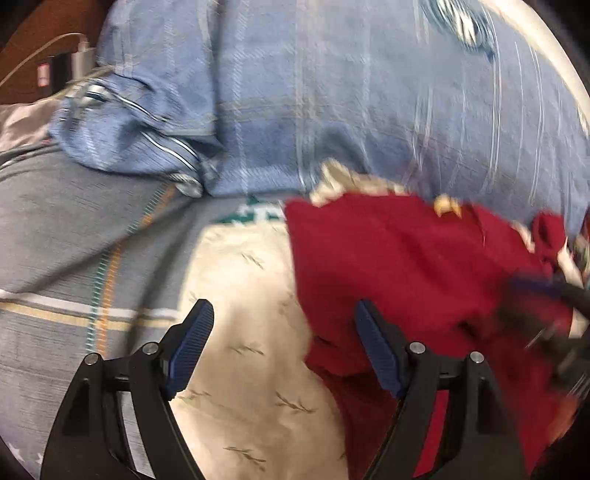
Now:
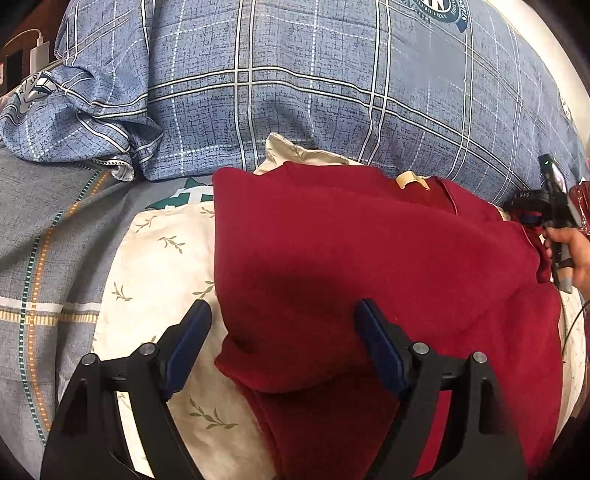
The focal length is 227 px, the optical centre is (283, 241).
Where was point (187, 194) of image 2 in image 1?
[252, 211]
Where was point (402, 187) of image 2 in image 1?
[439, 215]
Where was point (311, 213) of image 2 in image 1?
[376, 241]
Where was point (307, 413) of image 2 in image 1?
[374, 395]
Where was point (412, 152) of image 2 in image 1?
[448, 182]
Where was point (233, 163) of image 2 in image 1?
[293, 185]
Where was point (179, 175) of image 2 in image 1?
[242, 193]
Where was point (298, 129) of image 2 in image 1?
[353, 159]
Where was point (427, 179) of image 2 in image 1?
[460, 207]
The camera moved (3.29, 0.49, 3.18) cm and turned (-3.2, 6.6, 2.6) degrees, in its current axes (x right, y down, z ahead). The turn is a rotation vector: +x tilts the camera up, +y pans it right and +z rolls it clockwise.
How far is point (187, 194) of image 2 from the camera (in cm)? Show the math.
Same point in image 1: (252, 211)
Lens distortion: too large to triangulate
Estimated depth ≈ 20.6 cm
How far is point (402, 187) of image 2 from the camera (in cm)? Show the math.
Same point in image 1: (439, 215)
Lens distortion: too large to triangulate
Estimated depth ≈ 22.2 cm
